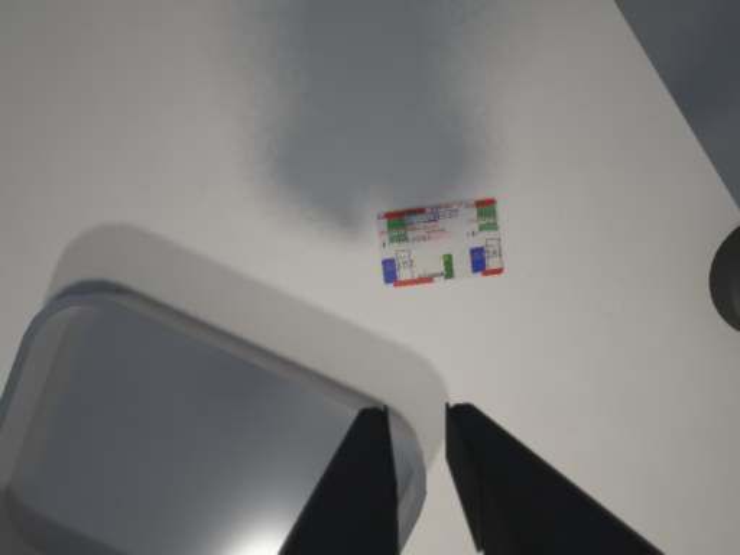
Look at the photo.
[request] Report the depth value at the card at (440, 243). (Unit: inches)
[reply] 11 in
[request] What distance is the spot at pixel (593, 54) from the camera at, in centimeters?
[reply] 26 cm
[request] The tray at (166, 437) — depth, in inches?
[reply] 12 in
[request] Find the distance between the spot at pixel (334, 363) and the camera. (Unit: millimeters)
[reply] 291 mm
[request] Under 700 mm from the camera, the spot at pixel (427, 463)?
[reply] Yes
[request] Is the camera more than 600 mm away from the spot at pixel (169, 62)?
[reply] No
